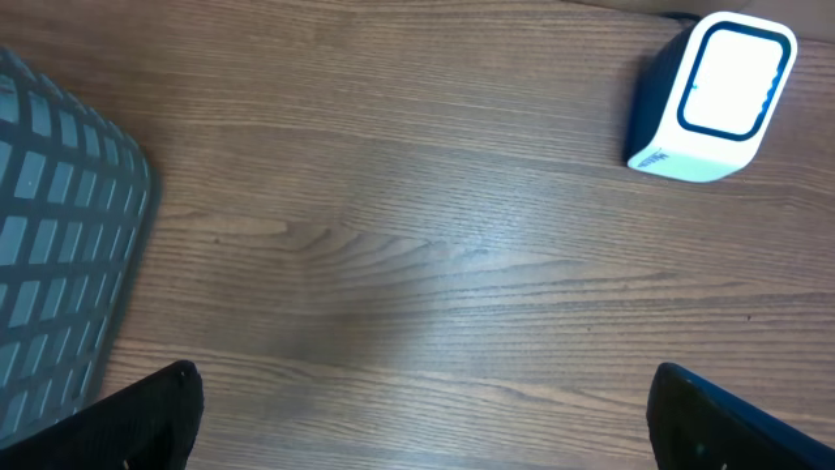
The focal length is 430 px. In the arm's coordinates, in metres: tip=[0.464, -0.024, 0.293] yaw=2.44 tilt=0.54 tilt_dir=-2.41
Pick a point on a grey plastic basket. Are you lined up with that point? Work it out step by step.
Grey plastic basket: pixel (80, 188)
Going straight down, the gripper lands at: (392, 298)
Offset right in the image ≈ -0.204 m
Offset up in the image ≈ 0.077 m
Image right, in the arm's axes = (cos(yaw), sin(yaw)) = (cos(2.44), sin(2.44)) = (-0.764, 0.645)
Image up, in the arm's axes = (-sin(yaw), cos(yaw)) = (-0.645, -0.764)
Move = offset right · image right + offset up · image up = -0.204 · (-0.764, 0.645) + 0.077 · (-0.645, -0.764) = (0.106, -0.190) m
Target = tip + move = (0.464, -0.024) + (0.106, -0.190) = (0.570, -0.214) m
Length of the move = √(0.106² + (-0.190)²) = 0.218 m
Lined up (within 0.02 m)? 0.218 ≥ 0.02, so no
